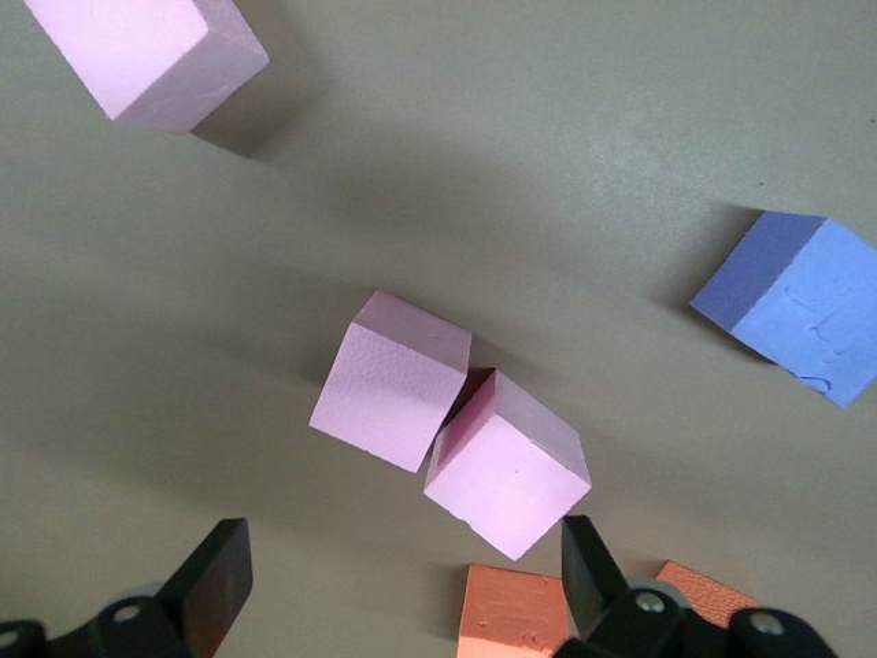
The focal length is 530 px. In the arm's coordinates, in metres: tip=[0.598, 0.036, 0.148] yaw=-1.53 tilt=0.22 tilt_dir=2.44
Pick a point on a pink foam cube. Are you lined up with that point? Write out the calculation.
Pink foam cube: at (398, 376)
Spot straight below the gripper: (444, 406)
Error right in the image ~ -0.021 m
Error up in the image ~ 0.015 m
Image right, in the arm's axes = (cos(yaw), sin(yaw)) = (cos(-1.53), sin(-1.53)) = (0.041, -0.999)
Image up, in the arm's axes = (-sin(yaw), cos(yaw)) = (0.999, 0.041)
Move = error right * image right + error up * image up = -0.021 * (0.041, -0.999) + 0.015 * (0.999, 0.041) = (0.014, 0.022) m
Goal = tip + move = (0.598, 0.036) + (0.014, 0.022) = (0.612, 0.058) m
Distance to move = sqrt(0.014**2 + 0.022**2) = 0.026 m
Lined up (within 0.02 m)? 0.026 >= 0.02, so no
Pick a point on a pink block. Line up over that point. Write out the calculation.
Pink block: at (507, 466)
Spot straight below the gripper: (444, 406)
Error right in the image ~ 0.030 m
Error up in the image ~ -0.032 m
Image right, in the arm's axes = (cos(yaw), sin(yaw)) = (cos(-1.53), sin(-1.53)) = (0.041, -0.999)
Image up, in the arm's axes = (-sin(yaw), cos(yaw)) = (0.999, 0.041)
Move = error right * image right + error up * image up = 0.030 * (0.041, -0.999) + (-0.032) * (0.999, 0.041) = (-0.031, -0.031) m
Goal = tip + move = (0.598, 0.036) + (-0.031, -0.031) = (0.567, 0.005) m
Distance to move = sqrt((-0.031)**2 + (-0.031)**2) = 0.044 m
Lined up already (within 0.02 m)? 0.044 >= 0.02, so no
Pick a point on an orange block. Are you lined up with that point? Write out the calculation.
Orange block: at (513, 609)
Spot straight below the gripper: (444, 406)
Error right in the image ~ 0.036 m
Error up in the image ~ -0.144 m
Image right, in the arm's axes = (cos(yaw), sin(yaw)) = (cos(-1.53), sin(-1.53)) = (0.041, -0.999)
Image up, in the arm's axes = (-sin(yaw), cos(yaw)) = (0.999, 0.041)
Move = error right * image right + error up * image up = 0.036 * (0.041, -0.999) + (-0.144) * (0.999, 0.041) = (-0.142, -0.042) m
Goal = tip + move = (0.598, 0.036) + (-0.142, -0.042) = (0.456, -0.006) m
Distance to move = sqrt((-0.142)**2 + (-0.042)**2) = 0.148 m
Lined up (within 0.02 m)? 0.148 >= 0.02, so no
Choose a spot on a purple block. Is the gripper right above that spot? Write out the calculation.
Purple block: at (792, 291)
Spot straight below the gripper: (444, 406)
Error right in the image ~ 0.146 m
Error up in the image ~ 0.057 m
Image right, in the arm's axes = (cos(yaw), sin(yaw)) = (cos(-1.53), sin(-1.53)) = (0.041, -0.999)
Image up, in the arm's axes = (-sin(yaw), cos(yaw)) = (0.999, 0.041)
Move = error right * image right + error up * image up = 0.146 * (0.041, -0.999) + 0.057 * (0.999, 0.041) = (0.063, -0.144) m
Goal = tip + move = (0.598, 0.036) + (0.063, -0.144) = (0.661, -0.108) m
Distance to move = sqrt(0.063**2 + (-0.144)**2) = 0.157 m
Lined up (within 0.02 m)? 0.157 >= 0.02, so no
